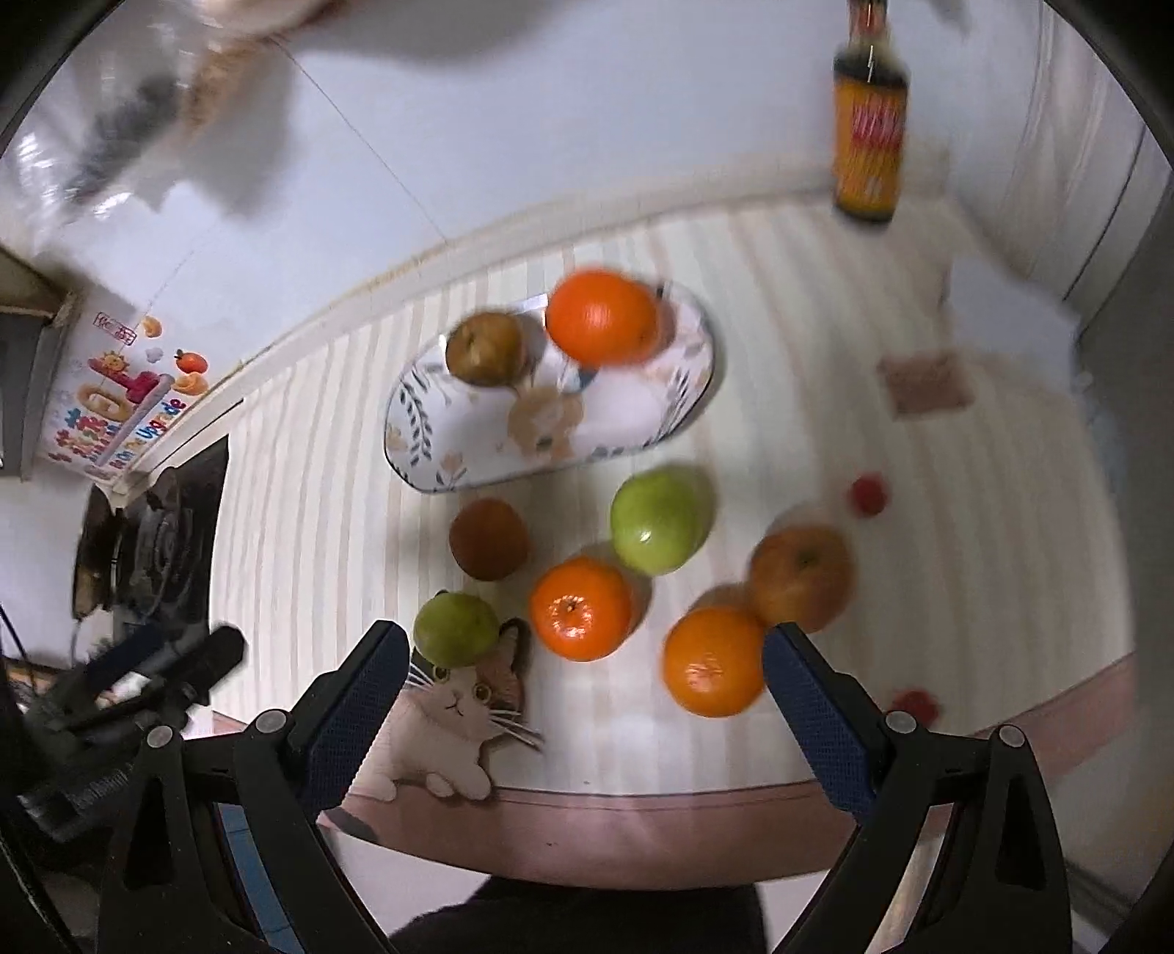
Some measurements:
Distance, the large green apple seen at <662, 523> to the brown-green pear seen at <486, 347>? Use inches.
7.0 inches.
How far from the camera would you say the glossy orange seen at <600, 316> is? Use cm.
26.9 centimeters.
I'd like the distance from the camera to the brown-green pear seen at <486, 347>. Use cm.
30.7 centimeters.
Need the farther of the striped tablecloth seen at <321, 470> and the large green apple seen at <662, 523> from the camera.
The striped tablecloth.
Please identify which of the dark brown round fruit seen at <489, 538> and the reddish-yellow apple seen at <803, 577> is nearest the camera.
The reddish-yellow apple.
